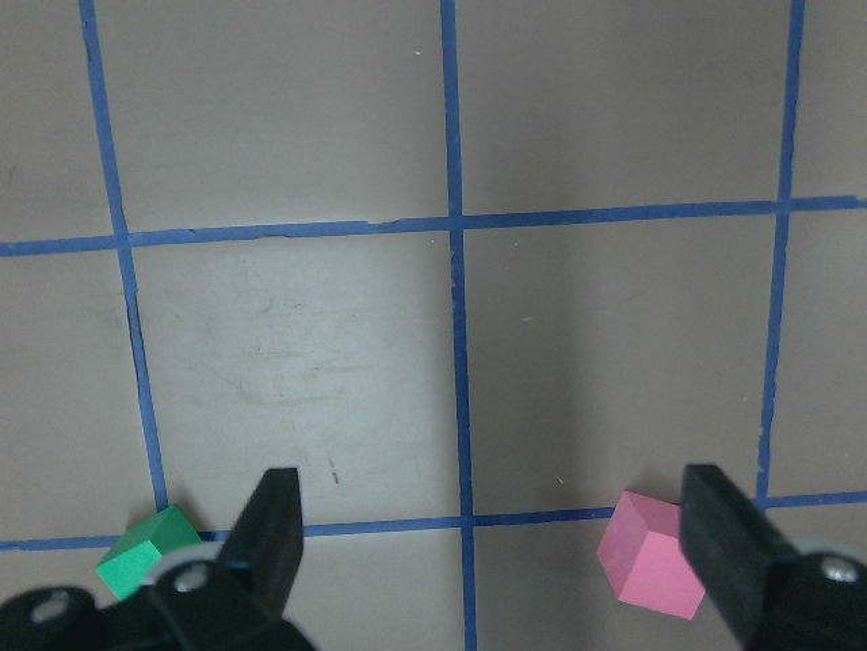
How much further along its pointing direction must the tool tip go to reach the level of the green cube at 167,532? I need it in centimeters. Just the number. Answer: 28.0
Is the pink cube at 648,570 further left than the gripper is? Answer: no
Across and up/down, how far is the green cube at 167,532 from where the TCP is pointing? I need it in centimeters. Just the number. Use signs: + is right and down. Answer: (-22.6, 18.0)
Approach-axis distance from fingertips to the pink cube at 648,570, please. I need it in centimeters. Just the number. Answer: 26.6
